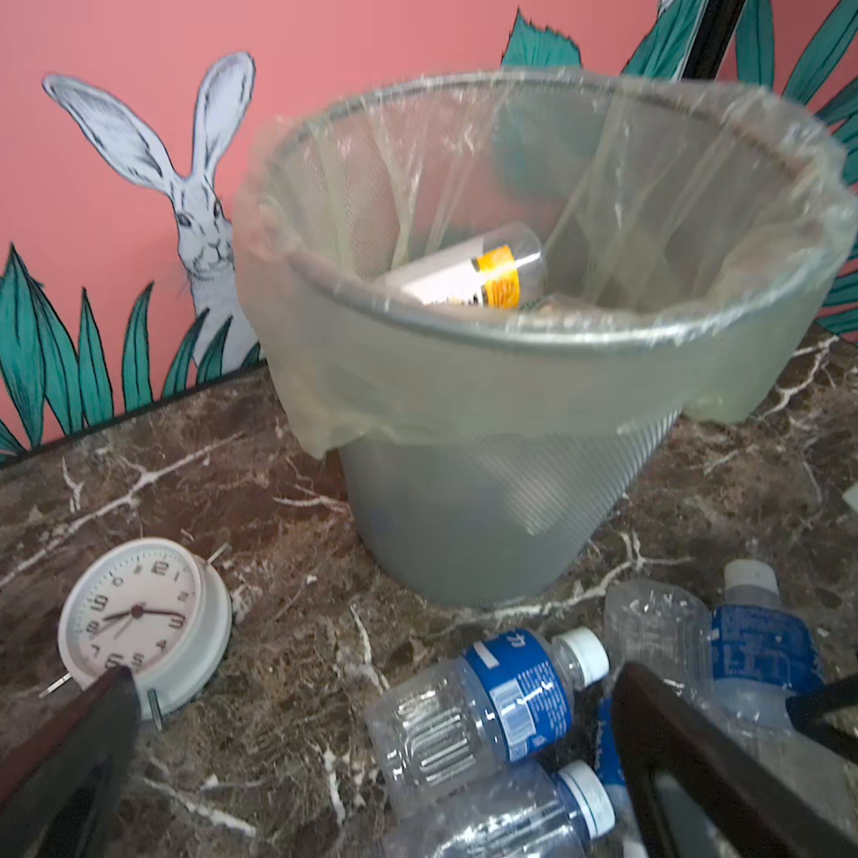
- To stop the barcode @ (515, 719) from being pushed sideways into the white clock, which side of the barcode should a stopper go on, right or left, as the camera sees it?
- Left.
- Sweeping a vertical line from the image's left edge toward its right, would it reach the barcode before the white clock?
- No.
